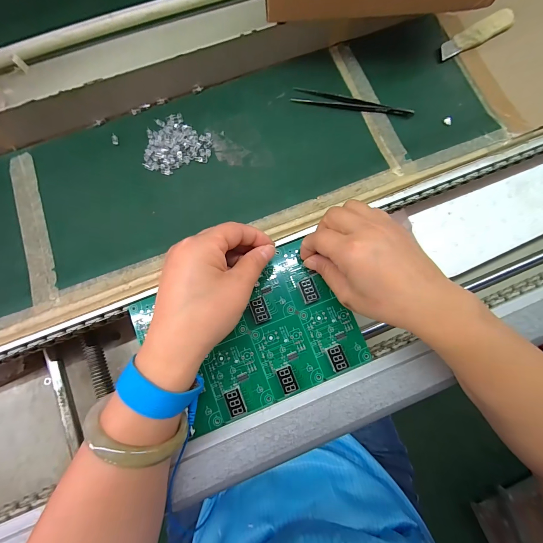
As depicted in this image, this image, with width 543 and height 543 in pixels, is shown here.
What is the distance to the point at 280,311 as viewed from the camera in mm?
276

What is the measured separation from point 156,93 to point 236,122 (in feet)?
0.298

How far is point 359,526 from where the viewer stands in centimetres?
29.8

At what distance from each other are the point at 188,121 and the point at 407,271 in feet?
0.884

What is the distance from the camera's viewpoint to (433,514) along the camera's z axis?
1020 mm

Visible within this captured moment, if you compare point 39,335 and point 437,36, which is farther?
point 437,36

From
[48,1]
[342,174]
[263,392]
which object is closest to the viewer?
[263,392]

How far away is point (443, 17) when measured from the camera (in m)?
0.338

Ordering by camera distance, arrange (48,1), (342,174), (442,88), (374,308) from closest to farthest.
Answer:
1. (374,308)
2. (342,174)
3. (442,88)
4. (48,1)

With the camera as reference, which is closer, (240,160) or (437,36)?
(240,160)

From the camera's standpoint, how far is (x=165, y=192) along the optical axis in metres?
0.287

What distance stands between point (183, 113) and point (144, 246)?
155 millimetres

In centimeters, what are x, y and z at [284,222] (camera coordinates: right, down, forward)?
(1.3, -4.9, 27.9)

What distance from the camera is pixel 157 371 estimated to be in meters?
0.178

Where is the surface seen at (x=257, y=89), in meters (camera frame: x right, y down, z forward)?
(-0.016, -0.209, 0.317)

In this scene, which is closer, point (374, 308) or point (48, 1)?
point (374, 308)

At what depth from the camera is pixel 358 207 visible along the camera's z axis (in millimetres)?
248

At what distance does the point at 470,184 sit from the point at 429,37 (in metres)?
0.182

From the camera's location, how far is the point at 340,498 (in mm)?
324

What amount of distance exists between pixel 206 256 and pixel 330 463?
334mm

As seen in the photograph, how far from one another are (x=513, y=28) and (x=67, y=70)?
0.646 meters

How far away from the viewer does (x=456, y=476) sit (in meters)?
0.969

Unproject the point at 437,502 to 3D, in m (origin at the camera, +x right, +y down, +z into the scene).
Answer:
(0.617, 0.859, 1.024)
